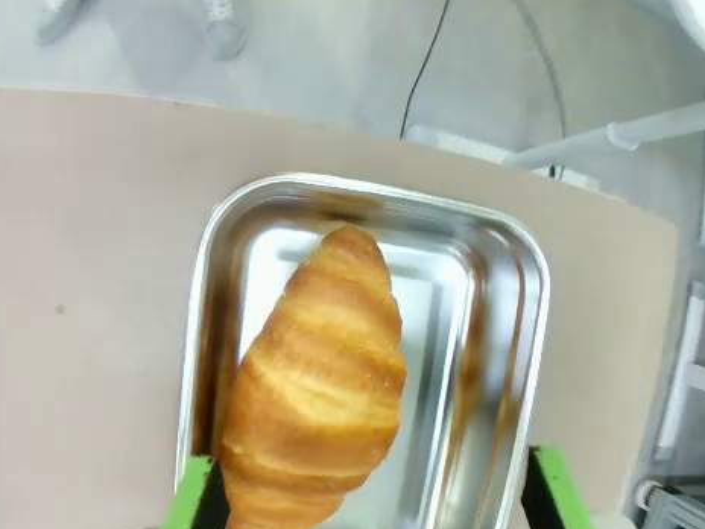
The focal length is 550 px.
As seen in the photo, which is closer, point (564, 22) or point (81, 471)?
point (81, 471)

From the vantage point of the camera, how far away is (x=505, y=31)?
1.207m

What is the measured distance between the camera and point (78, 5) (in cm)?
102.8

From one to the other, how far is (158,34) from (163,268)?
3.430 feet

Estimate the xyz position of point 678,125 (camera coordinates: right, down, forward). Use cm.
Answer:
(43.7, -19.6, 63.4)

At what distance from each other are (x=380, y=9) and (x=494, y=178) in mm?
1054

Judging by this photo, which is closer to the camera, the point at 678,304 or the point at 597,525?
the point at 597,525

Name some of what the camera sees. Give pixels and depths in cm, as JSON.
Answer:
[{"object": "golden-brown croissant bread", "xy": [318, 388], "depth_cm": 18.8}, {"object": "shiny steel container", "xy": [514, 289], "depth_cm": 21.1}]

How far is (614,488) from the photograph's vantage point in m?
0.271

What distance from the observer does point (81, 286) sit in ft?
0.714

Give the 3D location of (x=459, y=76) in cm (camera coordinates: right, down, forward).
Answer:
(24.3, -43.1, 118.8)

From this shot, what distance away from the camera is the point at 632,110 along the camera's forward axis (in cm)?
127.9

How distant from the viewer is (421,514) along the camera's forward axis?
0.811ft

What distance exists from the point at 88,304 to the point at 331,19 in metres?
1.080

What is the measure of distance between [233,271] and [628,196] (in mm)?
1280

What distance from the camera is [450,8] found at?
1183mm

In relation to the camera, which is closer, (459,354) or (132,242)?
(132,242)

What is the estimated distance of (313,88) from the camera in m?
1.133
